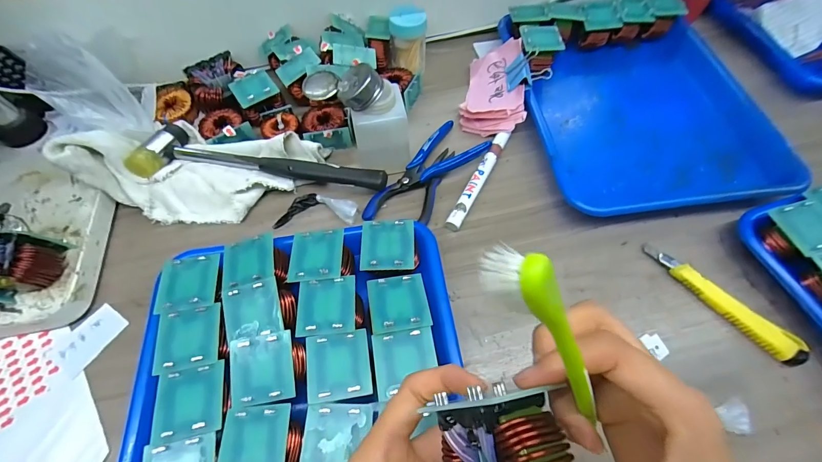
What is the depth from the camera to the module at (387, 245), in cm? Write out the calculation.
Opposite edges: (360, 246), (414, 246)
Physical size across the view ≈ 4.7 cm
Size in pixels = 414 - 360 = 54 px
Focal length ≈ 360 px
Depth = focal length · physical size / size in pixels = 360 · 4.7 / 54 = 31.3 cm
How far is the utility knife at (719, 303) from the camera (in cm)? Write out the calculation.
Opposite edges: (642, 251), (807, 360)
Physical size across the view ≈ 17.3 cm
Size in pixels = √((807 - 642)² + (360 - 251)²) = 198 px
Depth = focal length · physical size / size in pixels = 360 · 17.3 / 198 = 31.5 cm
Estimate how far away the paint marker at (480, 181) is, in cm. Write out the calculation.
Opposite edges: (504, 132), (449, 230)
Physical size across the view ≈ 12.1 cm
Size in pixels = √((504 - 449)² + (230 - 132)²) = 112 px
Depth = focal length · physical size / size in pixels = 360 · 12.1 / 112 = 38.9 cm
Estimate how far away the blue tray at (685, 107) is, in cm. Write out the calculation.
Opposite edges: (548, 160), (804, 162)
Physical size across the view ≈ 30.2 cm
Size in pixels = √((804 - 548)² + (162 - 160)²) = 256 px
Depth = focal length · physical size / size in pixels = 360 · 30.2 / 256 = 42.5 cm
